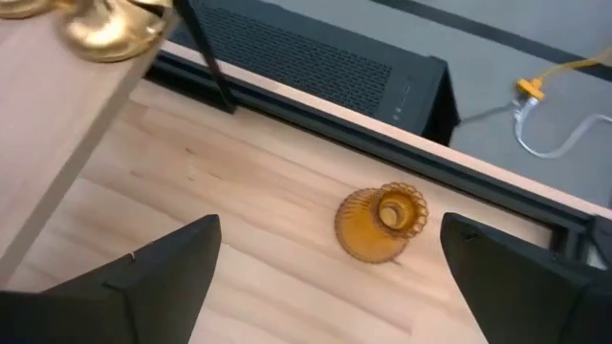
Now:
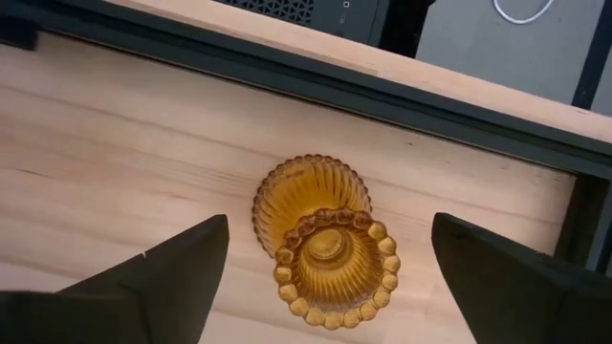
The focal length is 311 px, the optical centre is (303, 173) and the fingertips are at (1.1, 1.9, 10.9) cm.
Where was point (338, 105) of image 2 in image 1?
[400, 161]
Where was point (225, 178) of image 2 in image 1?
[321, 195]
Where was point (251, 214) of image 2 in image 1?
[334, 218]
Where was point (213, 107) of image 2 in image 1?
[323, 155]
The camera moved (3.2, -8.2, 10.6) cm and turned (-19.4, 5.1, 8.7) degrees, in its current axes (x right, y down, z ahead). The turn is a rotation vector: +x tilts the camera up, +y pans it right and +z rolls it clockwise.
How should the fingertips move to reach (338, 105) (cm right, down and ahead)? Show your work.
Same point in image 1: (400, 161)
Lens distortion: small
Without the rotation = (400, 161) rotated by (19.4, -5.1, -8.7) degrees = (365, 38)
Disparity in y = 38 - 105 = -67 px
Pixels from centre = 38 - 173 = -135 px
Depth = (focal length × move down - pixels from centre × move ahead) / disparity = (311 × (-8.2) - (-135) × 10.6) / (-67) = (-2550.2 - (-1431)) / (-67) = -1119.2 / (-67) = 16.7 cm
Right of the camera = (x - centre x) × depth / focal length = (338 - 303) × 16.7 / 311 = 1.9 cm
Down from the camera = (y - centre y) × depth / focal length = (105 - 173) × 16.7 / 311 = -3.7 cm
Offset = (right, down, depth) - fingertips = (1.9, -3.7, 16.7) - (1.1, 1.9, 10.9) = (0.8, -5.6, 5.8) cm
Between the fingers? no
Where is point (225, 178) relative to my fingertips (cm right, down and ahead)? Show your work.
Same point in image 1: (321, 195)
Lens distortion: small
Without the rotation = (321, 195) rotated by (19.4, -5.1, -8.7) degrees = (288, 87)
Disparity in y = 87 - 178 = -91 px
Pixels from centre = 87 - 173 = -86 px
Depth = (focal length × move down - pixels from centre × move ahead) / disparity = (311 × (-8.2) - (-86) × 10.6) / (-91) = (-2550.2 - (-911.6)) / (-91) = -1638.6 / (-91) = 18.0 cm
Right of the camera = (x - centre x) × depth / focal length = (225 - 303) × 18.0 / 311 = -4.5 cm
Down from the camera = (y - centre y) × depth / focal length = (178 - 173) × 18.0 / 311 = 0.3 cm
Offset = (right, down, depth) - fingertips = (-4.5, 0.3, 18.0) - (1.1, 1.9, 10.9) = (-5.6, -1.6, 7.1) cm
Between the fingers? no
